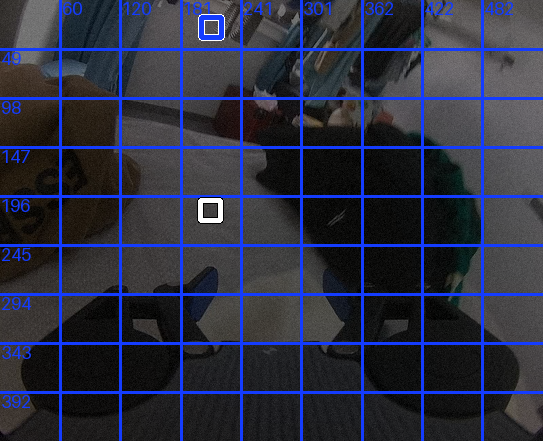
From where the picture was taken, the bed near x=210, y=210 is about 357 mm away.
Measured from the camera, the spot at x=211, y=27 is 1484 mm away.
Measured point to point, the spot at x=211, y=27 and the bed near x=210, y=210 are 1863 mm apart.
